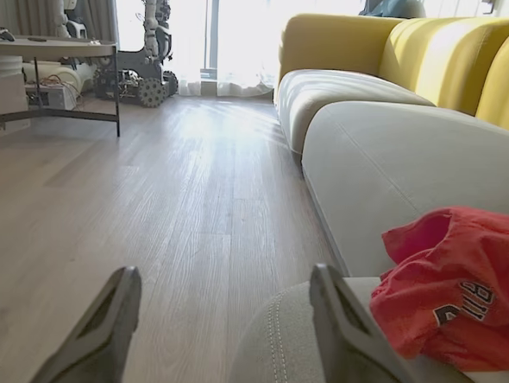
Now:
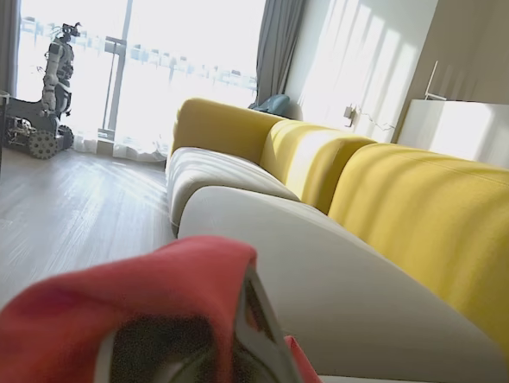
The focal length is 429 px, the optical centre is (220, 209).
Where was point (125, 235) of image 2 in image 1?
[245, 169]
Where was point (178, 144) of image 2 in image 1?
[285, 69]
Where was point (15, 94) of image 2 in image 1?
[120, 46]
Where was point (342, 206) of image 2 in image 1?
[494, 104]
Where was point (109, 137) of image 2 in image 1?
[211, 77]
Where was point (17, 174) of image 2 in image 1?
[133, 124]
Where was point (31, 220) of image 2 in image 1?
[155, 162]
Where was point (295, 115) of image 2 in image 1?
[416, 13]
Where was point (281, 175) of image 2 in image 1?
[409, 83]
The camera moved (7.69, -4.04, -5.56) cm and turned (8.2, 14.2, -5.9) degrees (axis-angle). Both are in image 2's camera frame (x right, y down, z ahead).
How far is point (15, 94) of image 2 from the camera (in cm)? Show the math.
Match in image 1: (120, 46)
Lens distortion: small
With the camera's turn undone = (120, 46) rotated by (-8.2, -14.2, 5.9) degrees = (22, 87)
Disparity in x = 22 − 15 = 7 px, too small to triangulate
Depth by eye ≈ 358.8 cm
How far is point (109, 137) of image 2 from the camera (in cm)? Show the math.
Match in image 1: (211, 77)
Lens distortion: small
With the camera's turn undone = (211, 77) rotated by (-8.2, -14.2, 5.9) degrees = (115, 133)
Disparity in x = 115 − 109 = 6 px, too small to triangulate
Depth by eye ≈ 390.2 cm
